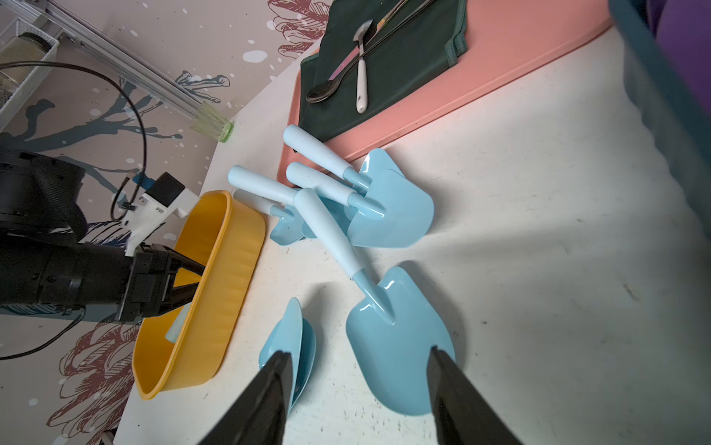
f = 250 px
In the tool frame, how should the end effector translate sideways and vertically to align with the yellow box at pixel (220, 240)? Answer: The in-plane displacement from the gripper axis to the yellow box at pixel (220, 240) amounts to 168 mm to the left and 68 mm down.
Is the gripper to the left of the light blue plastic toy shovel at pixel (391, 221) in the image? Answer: yes
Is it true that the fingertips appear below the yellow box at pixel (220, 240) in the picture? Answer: Yes.
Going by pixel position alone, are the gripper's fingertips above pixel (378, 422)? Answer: Yes.
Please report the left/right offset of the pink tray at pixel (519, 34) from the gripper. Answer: Around 135 mm to the right.
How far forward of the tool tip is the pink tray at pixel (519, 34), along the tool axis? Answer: The pink tray at pixel (519, 34): 191 mm.
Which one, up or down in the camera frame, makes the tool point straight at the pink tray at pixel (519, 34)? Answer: Move up in the image.
